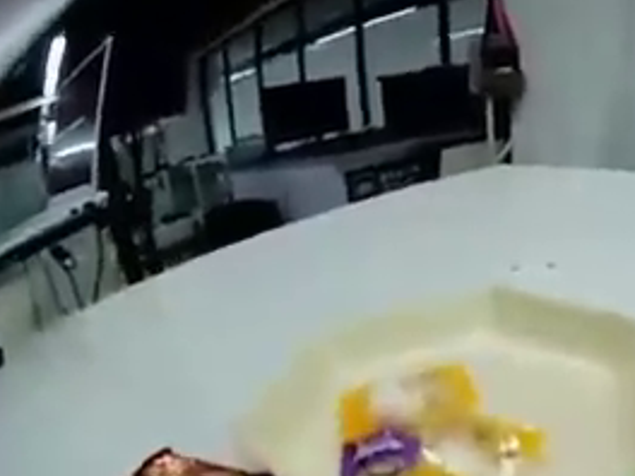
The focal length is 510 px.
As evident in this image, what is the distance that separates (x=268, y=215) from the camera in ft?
8.716

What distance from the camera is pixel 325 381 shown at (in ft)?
0.945

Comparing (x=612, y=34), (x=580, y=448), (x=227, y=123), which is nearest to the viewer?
(x=580, y=448)

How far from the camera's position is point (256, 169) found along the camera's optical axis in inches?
110.06

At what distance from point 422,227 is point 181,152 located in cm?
492.5

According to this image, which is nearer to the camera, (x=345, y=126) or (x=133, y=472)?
(x=133, y=472)

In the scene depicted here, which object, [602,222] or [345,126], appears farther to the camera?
[345,126]

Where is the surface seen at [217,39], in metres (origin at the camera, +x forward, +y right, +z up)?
(5.291, -1.260, 2.179)

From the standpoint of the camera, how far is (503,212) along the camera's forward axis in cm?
66.8

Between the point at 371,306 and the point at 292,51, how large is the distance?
4723 millimetres

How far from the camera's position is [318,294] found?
0.489 metres

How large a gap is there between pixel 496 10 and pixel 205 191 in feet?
11.197

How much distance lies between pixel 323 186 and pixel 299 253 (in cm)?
171.3

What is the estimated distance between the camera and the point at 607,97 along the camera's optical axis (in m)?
2.081

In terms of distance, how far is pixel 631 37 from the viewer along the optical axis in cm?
196.4

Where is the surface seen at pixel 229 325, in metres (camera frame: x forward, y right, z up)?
(0.465, -0.084, -0.077)

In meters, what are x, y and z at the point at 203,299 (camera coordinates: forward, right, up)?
(0.562, -0.132, -0.063)

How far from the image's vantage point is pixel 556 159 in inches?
92.79

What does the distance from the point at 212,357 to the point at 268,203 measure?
89.40 inches

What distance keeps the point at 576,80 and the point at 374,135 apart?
116.8 cm

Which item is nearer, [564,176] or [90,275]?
[564,176]

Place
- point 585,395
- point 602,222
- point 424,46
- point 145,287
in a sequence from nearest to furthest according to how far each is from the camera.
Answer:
1. point 585,395
2. point 602,222
3. point 145,287
4. point 424,46

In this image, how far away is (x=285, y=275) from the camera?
0.576 metres
